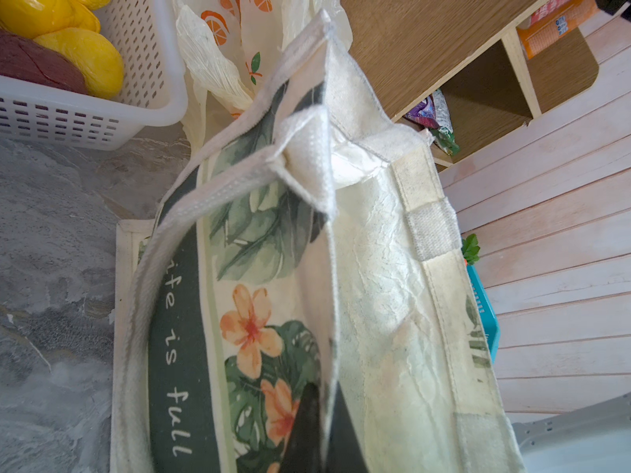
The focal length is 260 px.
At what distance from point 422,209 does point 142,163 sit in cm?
30.3

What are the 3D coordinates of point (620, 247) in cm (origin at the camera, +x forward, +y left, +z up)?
(49.5, -58.5, -2.0)

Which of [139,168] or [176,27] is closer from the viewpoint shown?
[176,27]

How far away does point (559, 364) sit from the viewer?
57.1 centimetres

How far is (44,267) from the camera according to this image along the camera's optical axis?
226 millimetres

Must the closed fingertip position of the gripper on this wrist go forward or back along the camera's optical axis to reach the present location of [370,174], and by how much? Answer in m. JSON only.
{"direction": "forward", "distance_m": 0.098}

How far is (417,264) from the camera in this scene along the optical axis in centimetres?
21.2

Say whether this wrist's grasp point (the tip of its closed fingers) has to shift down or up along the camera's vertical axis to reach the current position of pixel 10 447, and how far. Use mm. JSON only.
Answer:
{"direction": "down", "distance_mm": 83}

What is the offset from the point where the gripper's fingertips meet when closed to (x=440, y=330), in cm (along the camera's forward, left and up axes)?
(11.2, -9.7, -1.5)

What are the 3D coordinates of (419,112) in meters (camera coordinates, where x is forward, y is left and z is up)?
(0.396, -0.155, 0.171)

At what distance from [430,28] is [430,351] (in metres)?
0.29

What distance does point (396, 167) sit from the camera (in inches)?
7.45

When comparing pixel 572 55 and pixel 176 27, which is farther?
pixel 572 55

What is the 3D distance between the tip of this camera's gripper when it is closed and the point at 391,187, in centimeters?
14.6

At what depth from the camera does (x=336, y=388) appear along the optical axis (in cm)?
7.2

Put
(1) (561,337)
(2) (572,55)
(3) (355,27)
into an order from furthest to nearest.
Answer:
(1) (561,337)
(2) (572,55)
(3) (355,27)

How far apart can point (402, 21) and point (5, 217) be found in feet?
1.34

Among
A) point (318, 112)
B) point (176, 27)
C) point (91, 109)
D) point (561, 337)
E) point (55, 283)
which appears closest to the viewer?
point (318, 112)

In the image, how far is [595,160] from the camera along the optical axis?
0.51 m

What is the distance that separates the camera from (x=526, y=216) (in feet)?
1.92

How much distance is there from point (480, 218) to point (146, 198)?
0.69 metres

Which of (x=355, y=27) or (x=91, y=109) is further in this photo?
(x=355, y=27)

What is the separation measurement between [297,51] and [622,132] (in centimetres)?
69.3

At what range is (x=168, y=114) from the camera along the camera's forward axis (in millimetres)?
232

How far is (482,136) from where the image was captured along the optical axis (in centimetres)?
51.0

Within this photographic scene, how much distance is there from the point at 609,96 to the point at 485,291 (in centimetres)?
42.4

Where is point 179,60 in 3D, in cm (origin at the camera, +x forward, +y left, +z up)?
(25.8, 12.9, 15.5)
